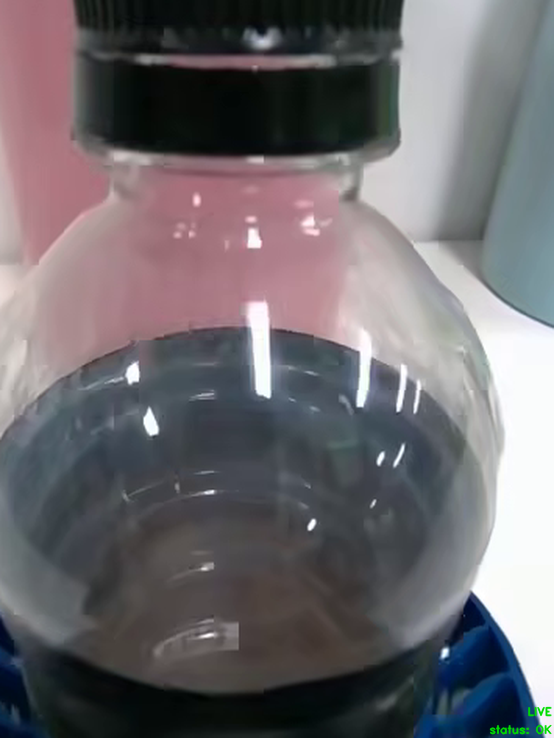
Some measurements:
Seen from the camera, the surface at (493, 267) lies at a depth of thirty-eight centimetres.
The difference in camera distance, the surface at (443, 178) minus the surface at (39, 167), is twenty-one centimetres.
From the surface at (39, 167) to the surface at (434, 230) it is thirty centimetres.
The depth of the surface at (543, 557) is twenty-two centimetres.
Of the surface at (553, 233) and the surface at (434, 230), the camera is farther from the surface at (434, 230).
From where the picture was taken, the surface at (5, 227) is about thirty-seven centimetres away.
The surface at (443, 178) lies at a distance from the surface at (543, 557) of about twenty-seven centimetres.
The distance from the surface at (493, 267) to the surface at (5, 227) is thirty centimetres.
